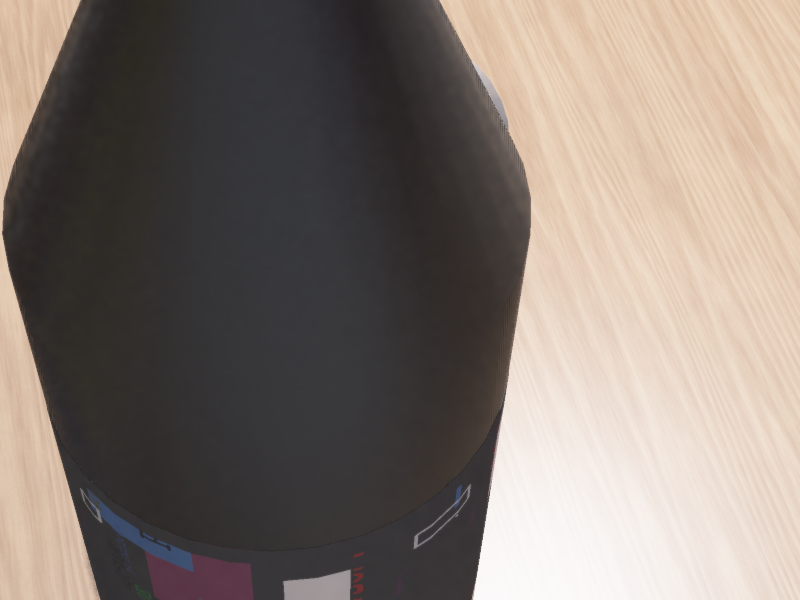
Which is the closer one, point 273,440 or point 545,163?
point 273,440

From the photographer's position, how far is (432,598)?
0.27 m

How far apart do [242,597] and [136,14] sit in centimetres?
10.2

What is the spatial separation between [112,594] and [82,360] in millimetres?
81

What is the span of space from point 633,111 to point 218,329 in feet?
1.05

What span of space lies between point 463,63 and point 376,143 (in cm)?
2.3

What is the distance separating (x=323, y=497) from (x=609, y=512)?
200 millimetres

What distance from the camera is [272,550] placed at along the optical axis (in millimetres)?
229

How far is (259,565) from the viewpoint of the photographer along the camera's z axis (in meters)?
0.23

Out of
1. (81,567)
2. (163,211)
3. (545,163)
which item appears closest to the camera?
(163,211)

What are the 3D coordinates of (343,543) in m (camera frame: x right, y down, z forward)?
(-0.008, 0.036, 0.231)

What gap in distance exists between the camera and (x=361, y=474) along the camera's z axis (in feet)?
0.71

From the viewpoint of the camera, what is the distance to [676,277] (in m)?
0.45

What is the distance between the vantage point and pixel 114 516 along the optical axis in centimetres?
23.7

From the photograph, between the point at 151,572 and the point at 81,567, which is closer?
the point at 151,572

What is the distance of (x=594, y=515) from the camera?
0.41 m

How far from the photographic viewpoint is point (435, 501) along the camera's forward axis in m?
0.24

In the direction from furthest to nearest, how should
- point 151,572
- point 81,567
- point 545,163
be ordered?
point 545,163, point 81,567, point 151,572

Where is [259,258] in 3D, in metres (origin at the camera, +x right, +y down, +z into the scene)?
(-0.017, -0.005, 0.188)

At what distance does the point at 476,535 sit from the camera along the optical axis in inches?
10.74

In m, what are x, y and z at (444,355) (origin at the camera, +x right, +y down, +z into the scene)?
(0.006, 0.007, 0.205)

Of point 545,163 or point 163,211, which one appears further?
point 545,163
